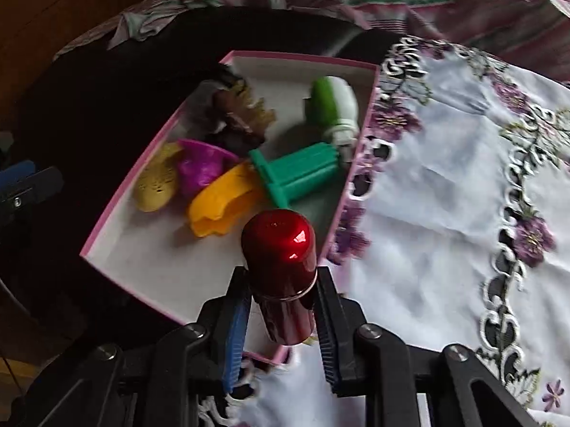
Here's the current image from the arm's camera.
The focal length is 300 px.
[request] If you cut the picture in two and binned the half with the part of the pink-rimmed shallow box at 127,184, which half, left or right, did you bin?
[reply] left
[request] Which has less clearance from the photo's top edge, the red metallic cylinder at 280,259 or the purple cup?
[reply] the purple cup
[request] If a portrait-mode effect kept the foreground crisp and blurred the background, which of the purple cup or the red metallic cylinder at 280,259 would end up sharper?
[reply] the red metallic cylinder
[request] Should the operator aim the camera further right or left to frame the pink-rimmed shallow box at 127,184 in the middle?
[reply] left
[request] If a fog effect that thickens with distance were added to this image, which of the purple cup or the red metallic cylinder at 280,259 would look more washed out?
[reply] the purple cup
